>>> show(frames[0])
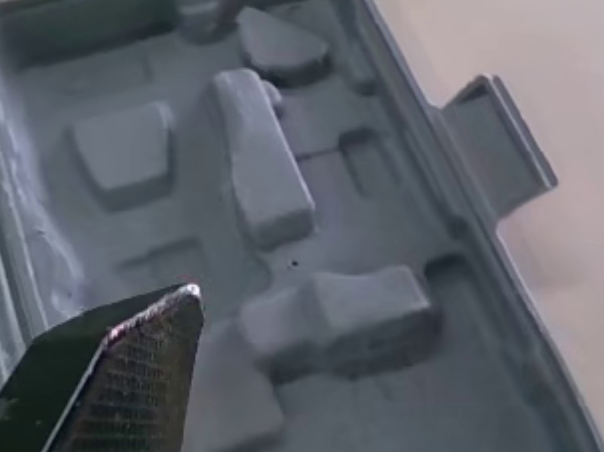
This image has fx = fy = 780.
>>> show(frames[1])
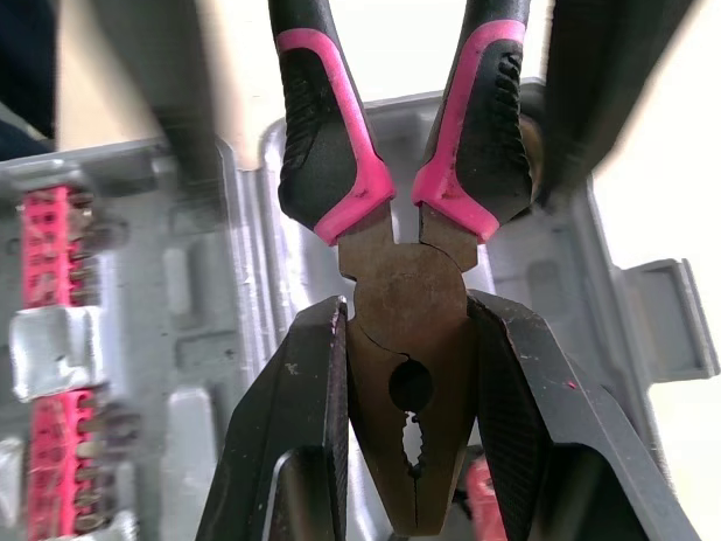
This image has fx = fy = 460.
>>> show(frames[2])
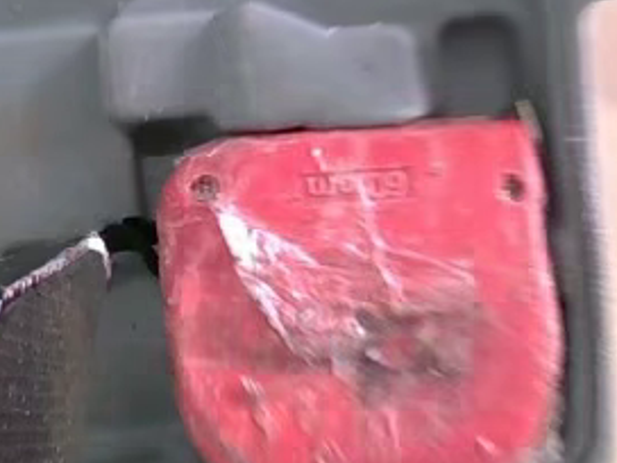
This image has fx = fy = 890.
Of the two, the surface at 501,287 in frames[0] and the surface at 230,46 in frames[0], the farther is the surface at 230,46 in frames[0].
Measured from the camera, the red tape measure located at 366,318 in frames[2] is 12.5 cm away.
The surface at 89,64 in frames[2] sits 13.9 cm from the camera.
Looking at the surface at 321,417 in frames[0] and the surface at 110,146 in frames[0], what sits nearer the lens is the surface at 321,417 in frames[0].
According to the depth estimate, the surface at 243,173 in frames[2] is 12.7 cm from the camera.
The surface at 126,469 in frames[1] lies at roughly 16.1 cm from the camera.
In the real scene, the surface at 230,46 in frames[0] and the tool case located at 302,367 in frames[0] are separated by 10.7 cm, point to point.
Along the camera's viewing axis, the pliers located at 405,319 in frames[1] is 8.5 cm out.
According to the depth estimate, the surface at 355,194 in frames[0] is 22.8 cm from the camera.
